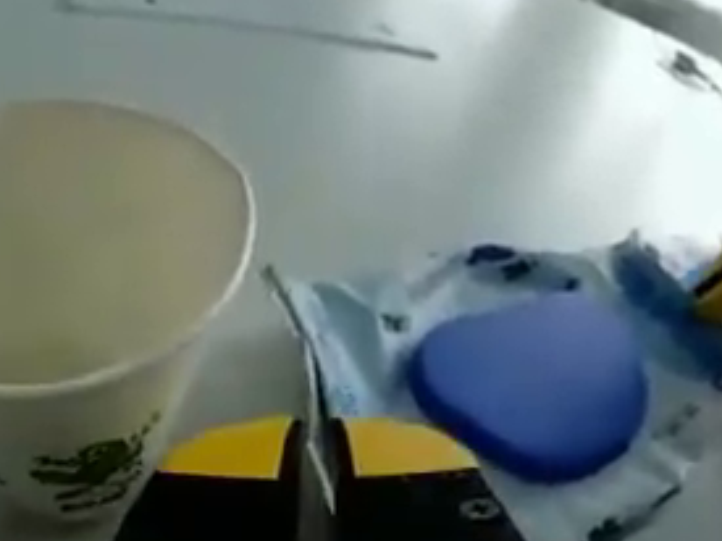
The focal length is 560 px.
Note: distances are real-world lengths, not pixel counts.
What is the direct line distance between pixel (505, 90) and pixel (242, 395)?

Around 35.9 centimetres, point to point.

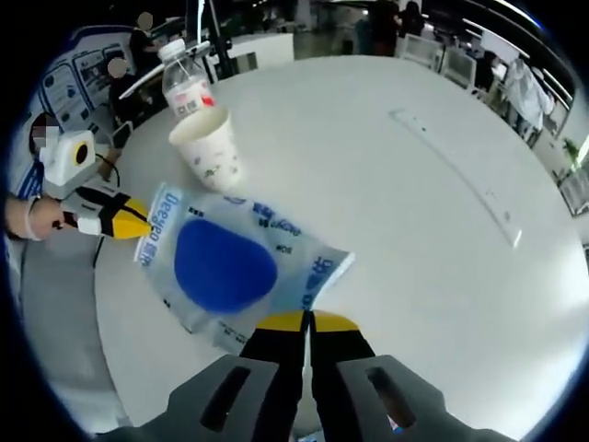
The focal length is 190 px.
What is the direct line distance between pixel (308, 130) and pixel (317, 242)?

Around 17.7 centimetres, point to point.

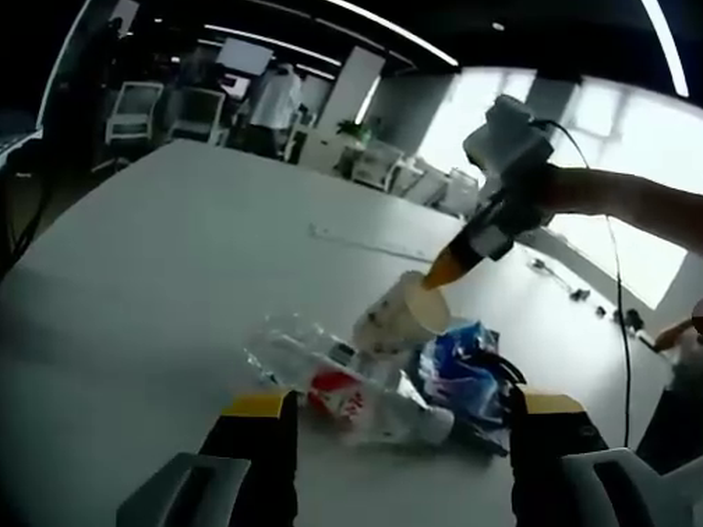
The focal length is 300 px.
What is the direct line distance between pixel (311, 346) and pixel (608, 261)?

Around 254.4 centimetres, point to point.

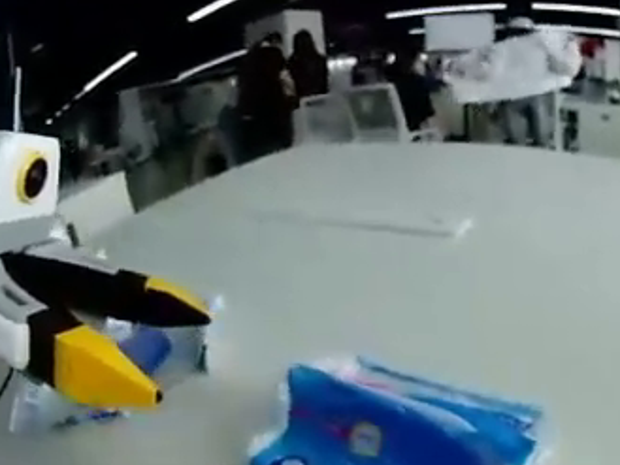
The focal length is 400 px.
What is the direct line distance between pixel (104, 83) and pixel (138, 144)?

Around 103.1 centimetres, point to point.

